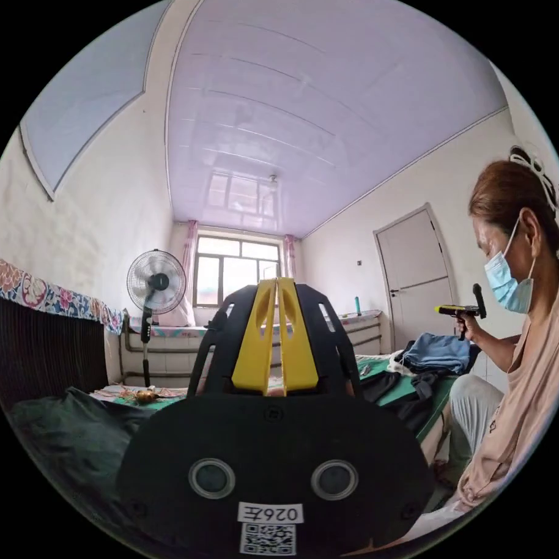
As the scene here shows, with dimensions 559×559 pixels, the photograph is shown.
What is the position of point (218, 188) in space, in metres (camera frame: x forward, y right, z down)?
(3.062, -1.230, -1.824)

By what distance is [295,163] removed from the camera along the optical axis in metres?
2.568

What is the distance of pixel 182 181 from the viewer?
270.9 centimetres

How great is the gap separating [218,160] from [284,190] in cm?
142.3

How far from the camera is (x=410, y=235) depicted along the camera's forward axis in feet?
7.991

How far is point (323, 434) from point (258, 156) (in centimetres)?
315.5

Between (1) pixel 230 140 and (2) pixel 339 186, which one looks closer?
(1) pixel 230 140

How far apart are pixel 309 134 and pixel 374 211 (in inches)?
79.57

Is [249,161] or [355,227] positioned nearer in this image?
[249,161]

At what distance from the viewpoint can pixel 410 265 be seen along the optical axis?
7.975 ft

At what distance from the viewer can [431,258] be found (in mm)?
2088

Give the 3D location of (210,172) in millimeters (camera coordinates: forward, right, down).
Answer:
(2622, -1250, -1942)

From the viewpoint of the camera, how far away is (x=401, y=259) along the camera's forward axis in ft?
8.465

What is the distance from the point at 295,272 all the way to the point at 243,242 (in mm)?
1681

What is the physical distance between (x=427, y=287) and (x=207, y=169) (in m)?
4.213

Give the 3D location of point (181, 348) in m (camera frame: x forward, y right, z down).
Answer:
(1.539, -1.016, 0.711)

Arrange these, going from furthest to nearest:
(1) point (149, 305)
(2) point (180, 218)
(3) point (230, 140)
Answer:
(2) point (180, 218) > (3) point (230, 140) > (1) point (149, 305)

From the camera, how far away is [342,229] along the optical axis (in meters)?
3.882

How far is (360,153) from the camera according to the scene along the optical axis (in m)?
2.265

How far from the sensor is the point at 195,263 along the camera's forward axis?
13.076 ft

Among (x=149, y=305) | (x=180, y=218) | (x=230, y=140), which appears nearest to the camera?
(x=149, y=305)

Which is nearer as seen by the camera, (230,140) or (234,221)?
(230,140)

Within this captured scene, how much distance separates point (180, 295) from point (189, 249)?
2.838m
